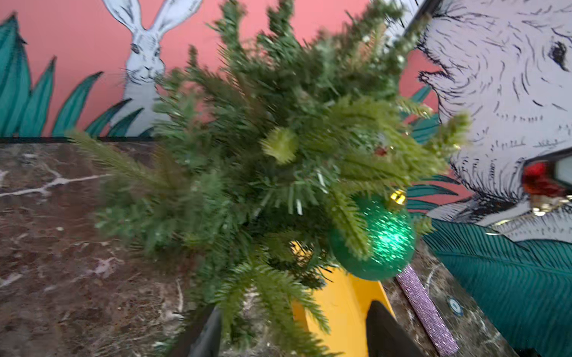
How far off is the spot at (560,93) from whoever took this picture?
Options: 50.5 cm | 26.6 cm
50.5 cm
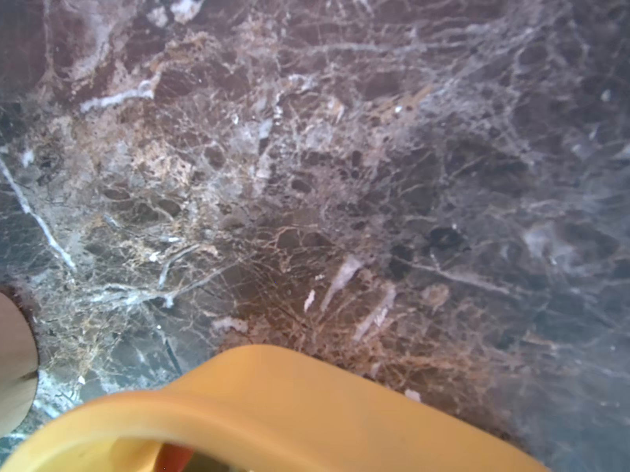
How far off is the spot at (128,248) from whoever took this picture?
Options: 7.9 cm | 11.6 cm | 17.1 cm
11.6 cm
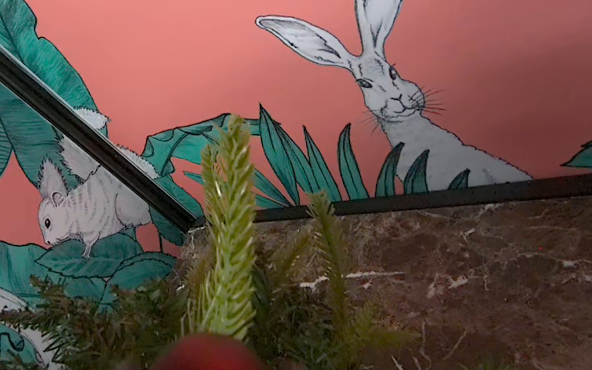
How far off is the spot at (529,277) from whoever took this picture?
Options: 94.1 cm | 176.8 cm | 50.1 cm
50.1 cm
